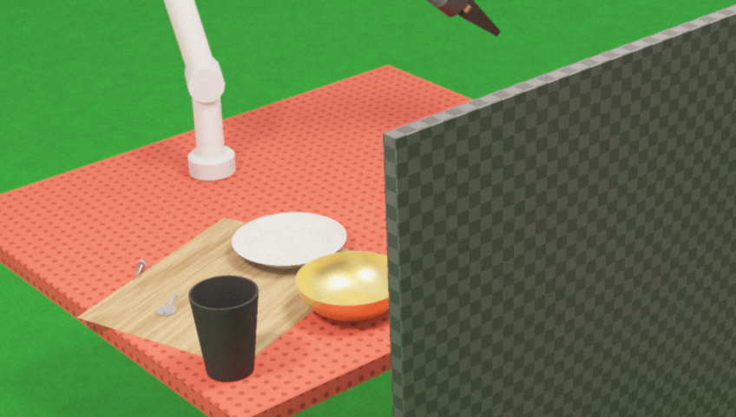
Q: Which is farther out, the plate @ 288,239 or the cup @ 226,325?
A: the plate
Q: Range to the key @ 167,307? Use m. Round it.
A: 2.2 m
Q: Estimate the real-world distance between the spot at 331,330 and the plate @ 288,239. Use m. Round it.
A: 0.3 m
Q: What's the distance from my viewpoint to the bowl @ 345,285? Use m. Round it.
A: 2.2 m
